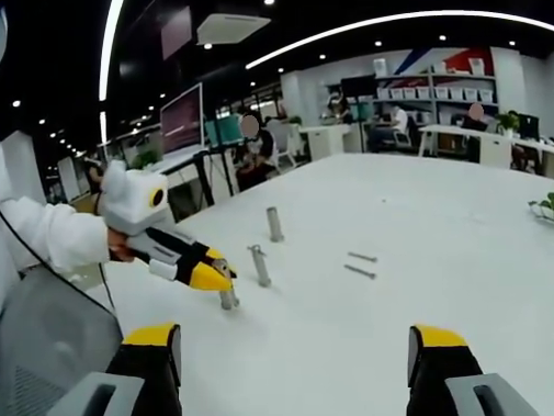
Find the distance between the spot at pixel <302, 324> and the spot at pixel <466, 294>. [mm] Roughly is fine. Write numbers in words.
Two hundred nineteen millimetres
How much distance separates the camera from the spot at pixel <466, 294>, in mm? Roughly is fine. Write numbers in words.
Two hundred eight millimetres
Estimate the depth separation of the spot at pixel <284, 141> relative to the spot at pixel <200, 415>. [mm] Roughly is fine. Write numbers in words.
Two thousand six hundred sixteen millimetres
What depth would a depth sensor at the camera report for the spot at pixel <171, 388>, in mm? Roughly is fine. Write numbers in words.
Eighty-five millimetres
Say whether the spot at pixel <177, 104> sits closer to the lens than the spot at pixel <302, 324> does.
No
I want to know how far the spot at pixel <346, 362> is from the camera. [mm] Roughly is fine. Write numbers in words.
One hundred eighty-four millimetres
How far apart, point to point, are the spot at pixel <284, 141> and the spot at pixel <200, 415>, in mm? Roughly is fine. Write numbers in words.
Two thousand eight hundred ten millimetres
